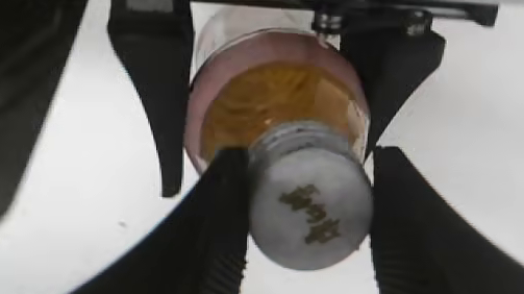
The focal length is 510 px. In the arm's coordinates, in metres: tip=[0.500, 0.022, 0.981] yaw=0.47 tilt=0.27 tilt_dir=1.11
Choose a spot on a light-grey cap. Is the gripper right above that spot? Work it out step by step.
Light-grey cap: pixel (309, 207)
Spot straight below the gripper: (312, 188)
Offset right in the picture ≈ -0.004 m
Offset up in the picture ≈ 0.002 m
Picture right, in the arm's axes = (cos(yaw), sin(yaw)) = (cos(0.47), sin(0.47)) = (0.892, 0.453)
Picture up, in the arm's axes = (-sin(yaw), cos(yaw)) = (-0.453, 0.892)
Move = offset right × picture right + offset up × picture up = -0.004 × (0.892, 0.453) + 0.002 × (-0.453, 0.892) = (-0.004, 0.000) m
Goal = tip + move = (0.500, 0.022) + (-0.004, 0.000) = (0.496, 0.022) m
Length of the move = √((-0.004)² + 0.000²) = 0.004 m
Lined up (within 0.02 m)? 0.004 < 0.02, so yes
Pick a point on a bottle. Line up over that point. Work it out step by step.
Bottle: pixel (264, 105)
Spot straight below the gripper: (312, 188)
Offset right in the picture ≈ -0.007 m
Offset up in the picture ≈ 0.011 m
Picture right, in the arm's axes = (cos(yaw), sin(yaw)) = (cos(0.47), sin(0.47)) = (0.892, 0.453)
Picture up, in the arm's axes = (-sin(yaw), cos(yaw)) = (-0.453, 0.892)
Move = offset right × picture right + offset up × picture up = -0.007 × (0.892, 0.453) + 0.011 × (-0.453, 0.892) = (-0.011, 0.007) m
Goal = tip + move = (0.500, 0.022) + (-0.011, 0.007) = (0.489, 0.029) m
Length of the move = √((-0.011)² + 0.007²) = 0.013 m
Lined up already (within 0.02 m)? 0.013 < 0.02, so yes
